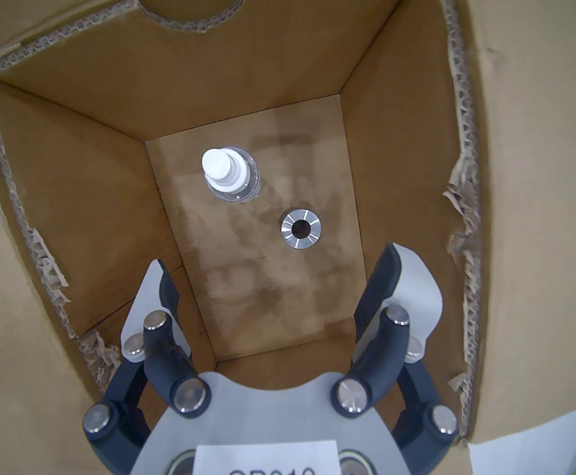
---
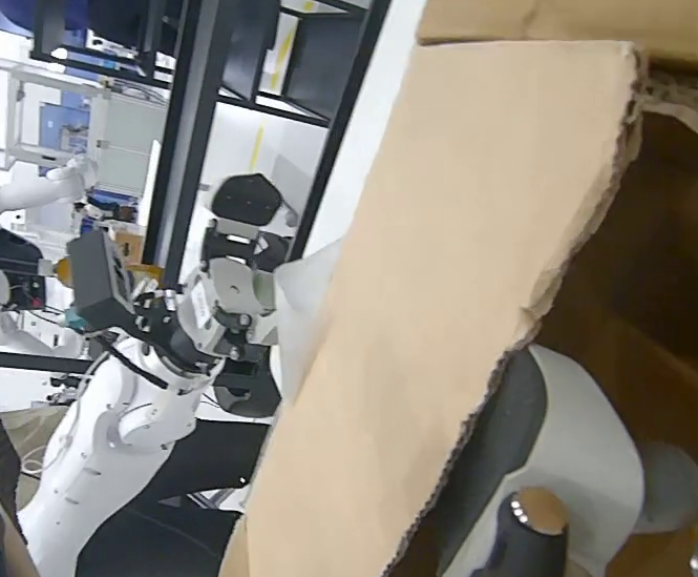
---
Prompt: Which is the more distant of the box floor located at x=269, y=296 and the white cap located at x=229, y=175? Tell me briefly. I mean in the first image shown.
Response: That would be the box floor.

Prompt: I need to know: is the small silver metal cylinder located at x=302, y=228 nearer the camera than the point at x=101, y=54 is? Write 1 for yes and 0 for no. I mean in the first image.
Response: 0

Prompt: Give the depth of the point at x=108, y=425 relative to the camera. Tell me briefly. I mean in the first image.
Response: I'd say 61 millimetres.

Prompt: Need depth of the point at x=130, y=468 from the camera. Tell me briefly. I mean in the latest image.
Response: About 472 millimetres from the camera.

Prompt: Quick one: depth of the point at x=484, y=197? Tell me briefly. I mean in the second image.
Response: I'd say 126 millimetres.

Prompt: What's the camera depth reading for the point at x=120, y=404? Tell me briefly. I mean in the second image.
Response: Looks like 432 millimetres.

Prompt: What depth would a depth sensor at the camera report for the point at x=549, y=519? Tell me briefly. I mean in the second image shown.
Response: Around 75 millimetres.

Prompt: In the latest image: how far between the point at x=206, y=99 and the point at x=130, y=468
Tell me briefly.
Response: It's about 449 millimetres.

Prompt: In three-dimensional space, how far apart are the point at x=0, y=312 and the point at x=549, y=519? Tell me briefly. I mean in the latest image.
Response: Straight line: 1686 millimetres.

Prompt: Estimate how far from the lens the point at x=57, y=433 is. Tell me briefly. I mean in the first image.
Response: About 119 millimetres from the camera.

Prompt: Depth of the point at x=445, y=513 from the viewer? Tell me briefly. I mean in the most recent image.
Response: I'd estimate 97 millimetres.

